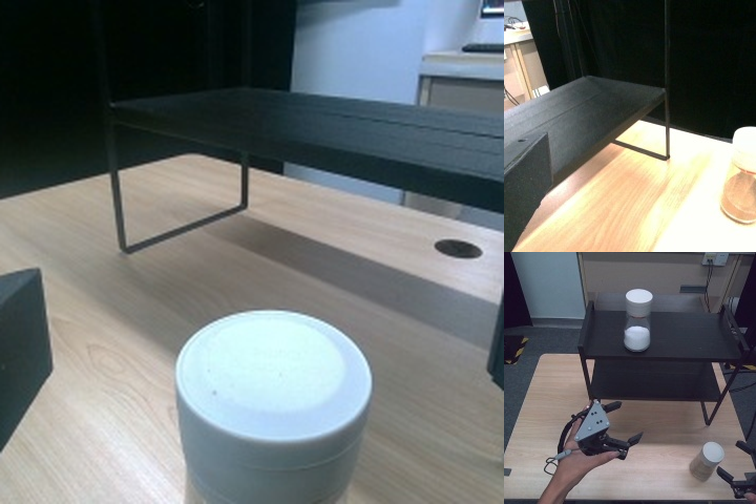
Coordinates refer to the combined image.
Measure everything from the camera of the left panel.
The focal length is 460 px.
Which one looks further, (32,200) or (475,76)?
(475,76)

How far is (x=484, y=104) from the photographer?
1488 millimetres

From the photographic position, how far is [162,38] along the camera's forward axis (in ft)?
5.468

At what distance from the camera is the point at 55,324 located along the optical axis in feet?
1.358

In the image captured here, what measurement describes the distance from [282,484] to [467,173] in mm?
192

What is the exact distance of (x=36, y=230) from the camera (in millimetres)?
606

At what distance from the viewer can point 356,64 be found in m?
1.728

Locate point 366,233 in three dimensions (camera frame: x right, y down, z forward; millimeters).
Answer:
(151, -24, 616)

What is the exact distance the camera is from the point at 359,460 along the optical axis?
29.4 cm

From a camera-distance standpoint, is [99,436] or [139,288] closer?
[99,436]

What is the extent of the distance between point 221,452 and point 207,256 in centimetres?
43.4

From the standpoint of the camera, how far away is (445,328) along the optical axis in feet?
1.401

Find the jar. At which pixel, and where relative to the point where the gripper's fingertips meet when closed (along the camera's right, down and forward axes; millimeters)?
[271,404], offset (2, 33, 7)

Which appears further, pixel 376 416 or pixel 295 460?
pixel 376 416

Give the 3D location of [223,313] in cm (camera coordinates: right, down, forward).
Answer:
(-2.8, 5.9, 43.8)

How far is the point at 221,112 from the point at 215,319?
20.1 cm

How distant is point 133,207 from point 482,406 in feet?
1.745

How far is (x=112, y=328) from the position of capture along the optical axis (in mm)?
410
